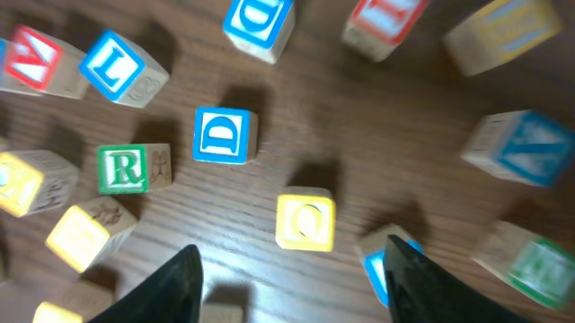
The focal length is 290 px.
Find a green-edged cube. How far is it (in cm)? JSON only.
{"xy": [135, 165], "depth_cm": 16.7}
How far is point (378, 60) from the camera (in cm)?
17.9
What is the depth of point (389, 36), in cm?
15.1
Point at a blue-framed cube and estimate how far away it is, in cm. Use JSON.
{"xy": [225, 126], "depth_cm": 16.1}
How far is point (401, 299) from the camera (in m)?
0.084
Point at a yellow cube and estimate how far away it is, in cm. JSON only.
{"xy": [306, 205], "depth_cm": 16.0}
